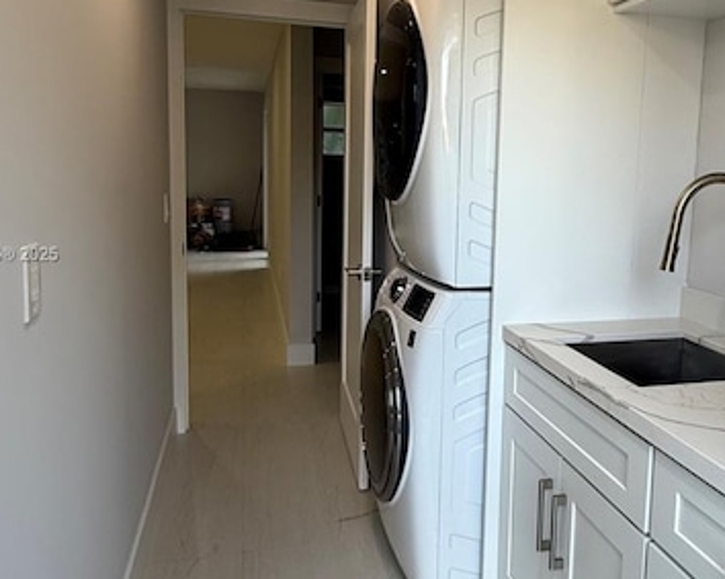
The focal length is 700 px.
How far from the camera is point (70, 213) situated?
5.28ft

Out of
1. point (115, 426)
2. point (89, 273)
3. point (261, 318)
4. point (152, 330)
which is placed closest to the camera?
point (89, 273)

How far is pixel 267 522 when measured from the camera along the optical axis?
107 inches

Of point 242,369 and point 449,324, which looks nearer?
point 449,324

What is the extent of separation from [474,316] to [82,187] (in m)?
1.05

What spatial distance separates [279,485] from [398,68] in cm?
181

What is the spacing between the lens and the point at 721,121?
183 cm

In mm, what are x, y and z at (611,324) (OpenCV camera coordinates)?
(723, 101, 1951)

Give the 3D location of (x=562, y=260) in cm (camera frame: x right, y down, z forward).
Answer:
(57, -8, 194)

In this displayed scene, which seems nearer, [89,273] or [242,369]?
[89,273]

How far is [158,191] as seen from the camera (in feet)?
10.3

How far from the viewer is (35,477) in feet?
4.47

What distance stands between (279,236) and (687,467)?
5837 millimetres

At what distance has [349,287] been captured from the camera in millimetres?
3365

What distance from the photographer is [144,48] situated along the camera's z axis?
8.72ft

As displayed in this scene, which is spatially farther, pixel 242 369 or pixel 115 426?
pixel 242 369

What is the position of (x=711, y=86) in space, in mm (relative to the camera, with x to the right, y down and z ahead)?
(1007, -586, 1875)

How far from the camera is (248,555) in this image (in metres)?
2.51

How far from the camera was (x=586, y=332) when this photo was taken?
1.85 metres

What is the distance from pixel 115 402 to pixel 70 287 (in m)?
0.63

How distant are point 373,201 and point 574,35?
1182 millimetres

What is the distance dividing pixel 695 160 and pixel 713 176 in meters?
0.35

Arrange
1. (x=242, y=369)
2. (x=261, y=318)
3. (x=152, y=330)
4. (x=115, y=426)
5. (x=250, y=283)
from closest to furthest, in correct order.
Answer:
(x=115, y=426), (x=152, y=330), (x=242, y=369), (x=261, y=318), (x=250, y=283)
